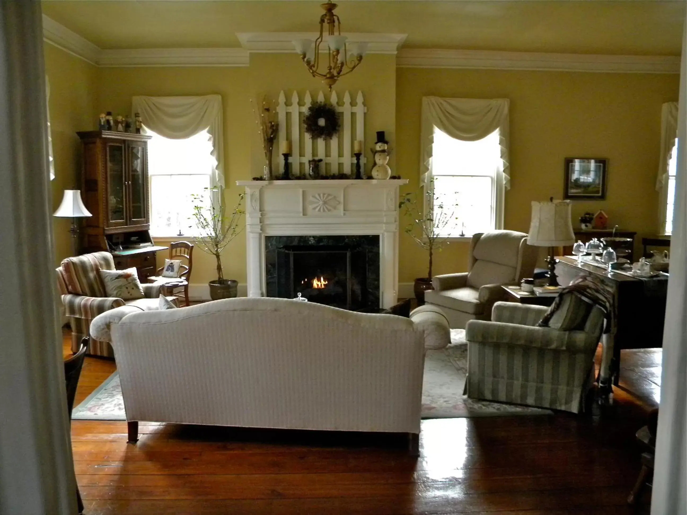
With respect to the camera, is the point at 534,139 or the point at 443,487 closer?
the point at 443,487

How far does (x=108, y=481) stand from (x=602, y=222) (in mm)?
6221

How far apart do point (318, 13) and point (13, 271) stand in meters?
4.16

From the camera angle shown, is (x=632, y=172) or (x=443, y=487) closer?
(x=443, y=487)

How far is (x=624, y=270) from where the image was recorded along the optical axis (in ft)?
13.4

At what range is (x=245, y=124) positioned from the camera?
6.73m

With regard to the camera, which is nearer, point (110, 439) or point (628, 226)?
point (110, 439)

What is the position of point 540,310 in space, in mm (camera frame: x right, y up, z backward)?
(1362, -367, -3895)

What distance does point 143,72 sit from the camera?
6645 millimetres

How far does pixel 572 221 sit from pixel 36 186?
643 cm

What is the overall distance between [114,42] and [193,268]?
2.70m

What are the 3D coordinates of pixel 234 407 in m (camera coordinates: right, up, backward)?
(-0.58, -0.79, -2.97)

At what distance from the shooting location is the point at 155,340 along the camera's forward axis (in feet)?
9.57

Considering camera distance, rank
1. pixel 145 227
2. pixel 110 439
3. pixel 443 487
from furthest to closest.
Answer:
pixel 145 227
pixel 110 439
pixel 443 487

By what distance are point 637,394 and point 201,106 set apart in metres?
5.34

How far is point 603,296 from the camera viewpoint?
11.2 feet

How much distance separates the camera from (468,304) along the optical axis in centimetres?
506

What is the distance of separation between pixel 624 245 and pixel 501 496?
4.37 metres

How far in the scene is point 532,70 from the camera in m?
6.77

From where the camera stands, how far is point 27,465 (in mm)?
1818

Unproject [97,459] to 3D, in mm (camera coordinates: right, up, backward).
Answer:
(-1294, -1060, -2951)

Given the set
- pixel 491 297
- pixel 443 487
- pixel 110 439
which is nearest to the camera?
pixel 443 487

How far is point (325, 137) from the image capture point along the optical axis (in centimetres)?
607
